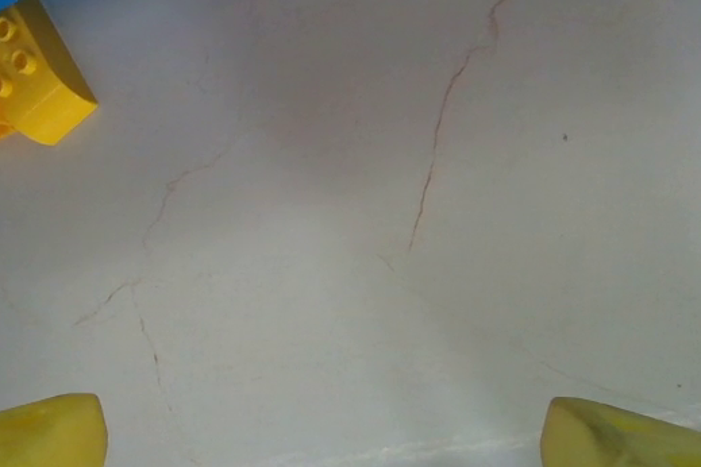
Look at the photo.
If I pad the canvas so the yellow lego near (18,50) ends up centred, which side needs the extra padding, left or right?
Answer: left
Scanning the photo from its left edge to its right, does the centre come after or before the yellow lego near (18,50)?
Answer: after
